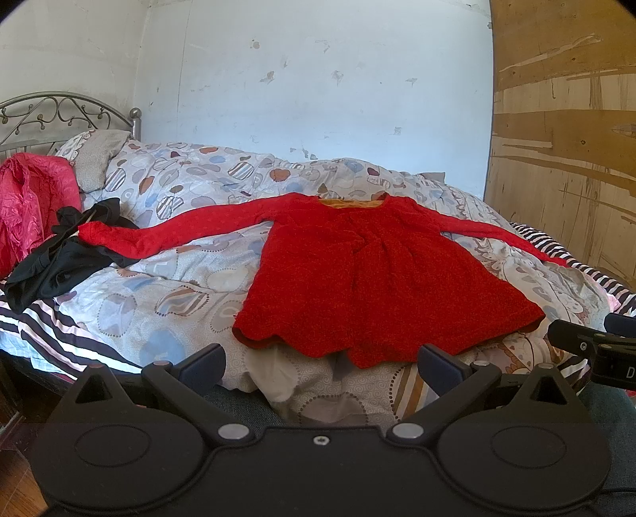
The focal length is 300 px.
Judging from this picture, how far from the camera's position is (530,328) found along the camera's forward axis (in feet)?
0.883

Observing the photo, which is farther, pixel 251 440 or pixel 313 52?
pixel 313 52

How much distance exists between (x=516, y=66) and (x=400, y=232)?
1475 millimetres

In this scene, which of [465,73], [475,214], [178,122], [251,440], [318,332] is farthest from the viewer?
[178,122]

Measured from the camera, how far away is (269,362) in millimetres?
265

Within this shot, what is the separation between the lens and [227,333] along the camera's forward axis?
280 millimetres

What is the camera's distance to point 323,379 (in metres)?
0.270

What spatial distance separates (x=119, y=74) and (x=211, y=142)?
84.7 centimetres

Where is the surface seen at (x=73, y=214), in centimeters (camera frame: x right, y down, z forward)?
(-60.8, -14.8, 52.9)

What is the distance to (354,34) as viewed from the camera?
131.0 cm

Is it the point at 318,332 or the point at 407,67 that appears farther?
the point at 407,67

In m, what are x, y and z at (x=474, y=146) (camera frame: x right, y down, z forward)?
(0.930, -0.776, 1.519)

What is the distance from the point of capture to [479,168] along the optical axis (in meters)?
1.564

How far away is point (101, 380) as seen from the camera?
73mm

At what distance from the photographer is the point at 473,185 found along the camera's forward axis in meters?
1.613

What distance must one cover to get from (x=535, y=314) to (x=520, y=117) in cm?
146.2

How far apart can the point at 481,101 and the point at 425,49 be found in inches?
18.34

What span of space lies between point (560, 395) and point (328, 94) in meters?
1.766

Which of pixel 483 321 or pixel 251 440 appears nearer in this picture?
pixel 251 440

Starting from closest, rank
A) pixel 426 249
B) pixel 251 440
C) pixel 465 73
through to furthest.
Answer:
pixel 251 440
pixel 426 249
pixel 465 73

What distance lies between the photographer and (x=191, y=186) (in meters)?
0.665

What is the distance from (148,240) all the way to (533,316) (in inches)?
24.32

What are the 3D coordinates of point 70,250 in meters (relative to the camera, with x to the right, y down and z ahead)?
(-0.431, -0.041, 0.375)
